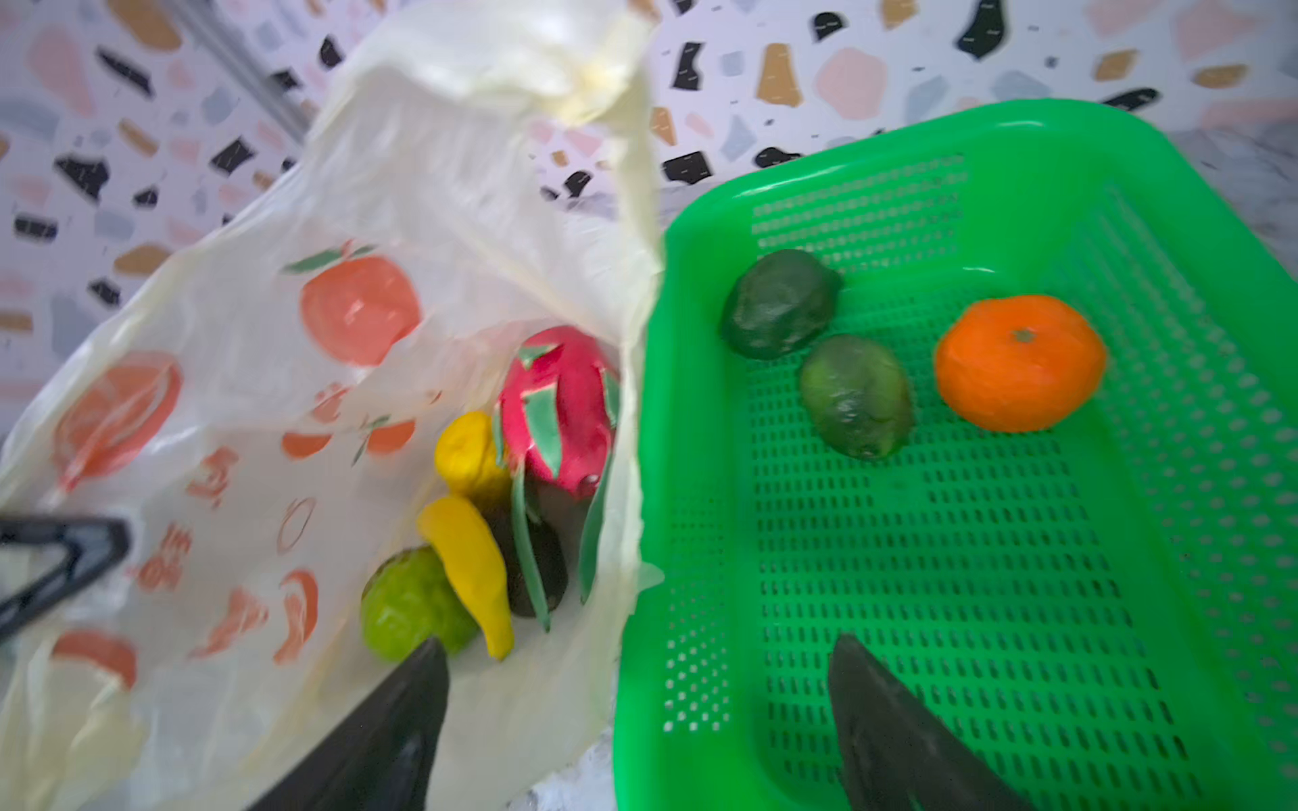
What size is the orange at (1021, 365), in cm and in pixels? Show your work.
Real size ≈ 6.9 cm
Edge pixels: (1014, 297), (1028, 431)
Size in pixels = √((1028 - 1014)² + (431 - 297)²) = 135 px
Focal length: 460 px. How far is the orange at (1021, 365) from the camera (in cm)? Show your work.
Distance from the camera = focal length × real size / size in pixels = 460 × 6.9 / 135 = 23.5 cm
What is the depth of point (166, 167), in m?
0.538
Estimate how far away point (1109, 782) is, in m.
0.190
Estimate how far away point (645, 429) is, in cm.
25.0
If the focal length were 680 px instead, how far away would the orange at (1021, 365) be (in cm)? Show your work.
Distance from the camera = focal length × real size / size in pixels = 680 × 6.9 / 135 = 34.8 cm
